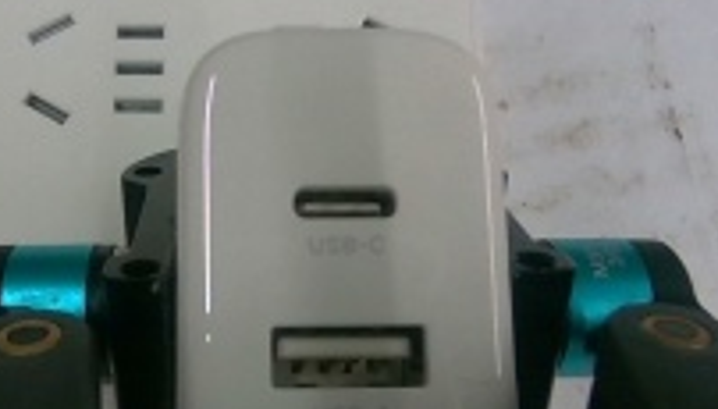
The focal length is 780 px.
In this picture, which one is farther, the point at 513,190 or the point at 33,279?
the point at 513,190

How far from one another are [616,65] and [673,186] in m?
0.027

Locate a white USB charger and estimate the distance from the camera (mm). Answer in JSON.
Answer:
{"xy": [353, 314], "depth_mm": 72}

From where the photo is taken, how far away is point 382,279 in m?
0.073

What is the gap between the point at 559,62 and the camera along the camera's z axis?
0.551 ft

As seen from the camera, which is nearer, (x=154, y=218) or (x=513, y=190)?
(x=154, y=218)

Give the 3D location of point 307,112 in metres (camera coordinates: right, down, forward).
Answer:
(-0.005, -0.009, 0.077)

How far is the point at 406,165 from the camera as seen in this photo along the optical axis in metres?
0.077

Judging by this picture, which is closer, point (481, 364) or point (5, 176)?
point (481, 364)

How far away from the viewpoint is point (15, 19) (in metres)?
0.120

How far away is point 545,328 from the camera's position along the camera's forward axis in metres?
0.088

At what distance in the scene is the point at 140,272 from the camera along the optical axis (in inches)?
3.20

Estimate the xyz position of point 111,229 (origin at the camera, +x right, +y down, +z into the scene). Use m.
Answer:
(-0.037, 0.004, 0.111)

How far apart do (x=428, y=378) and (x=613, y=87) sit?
113 millimetres

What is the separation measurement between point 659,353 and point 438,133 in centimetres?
2.9

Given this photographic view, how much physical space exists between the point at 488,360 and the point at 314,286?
0.018m

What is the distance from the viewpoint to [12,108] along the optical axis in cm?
11.6

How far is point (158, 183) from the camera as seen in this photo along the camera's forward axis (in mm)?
97
